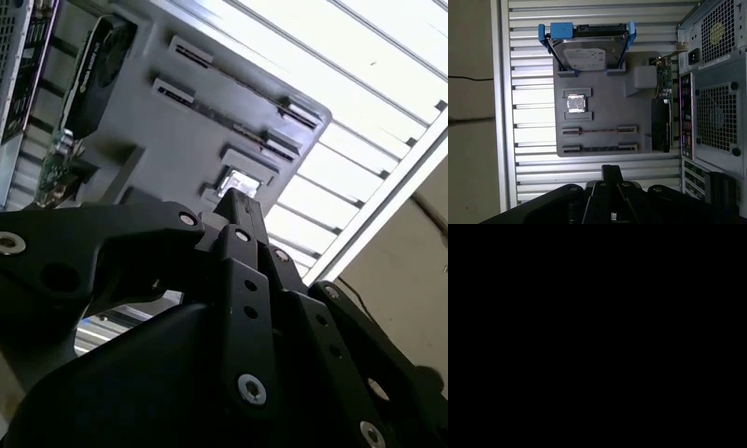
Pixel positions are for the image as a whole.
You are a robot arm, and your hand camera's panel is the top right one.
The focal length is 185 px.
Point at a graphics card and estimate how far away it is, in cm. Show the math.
Pixel: (660, 123)
Opposite edges: (661, 98), (661, 151)
Size in the image = 151 − 98 = 53 px
Actual size ≈ 9.1 cm
Depth = focal length × actual size ÷ size in the image = 185 × 9.1 ÷ 53 = 31.8 cm
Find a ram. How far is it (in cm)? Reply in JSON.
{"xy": [600, 148], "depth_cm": 37.2}
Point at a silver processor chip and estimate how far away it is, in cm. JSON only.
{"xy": [575, 103], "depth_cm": 35.9}
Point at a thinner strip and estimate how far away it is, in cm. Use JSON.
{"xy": [600, 131], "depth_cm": 37.1}
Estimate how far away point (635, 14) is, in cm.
37.6
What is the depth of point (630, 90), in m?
0.315
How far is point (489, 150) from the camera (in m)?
1.203
